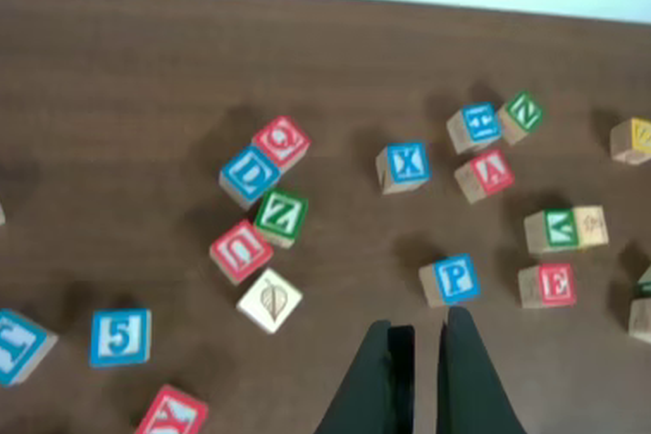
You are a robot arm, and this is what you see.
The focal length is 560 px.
**Question:** Looking at the blue-printed cube at (x=119, y=328), how wide is it in cm? Say it as you would aloud.
**Answer:** three centimetres

**Question:** Work out how far the blue-printed cube at (x=119, y=328) is from the camera's viewpoint. (in cm) Say it as you would aloud.
**Answer:** thirty-three centimetres

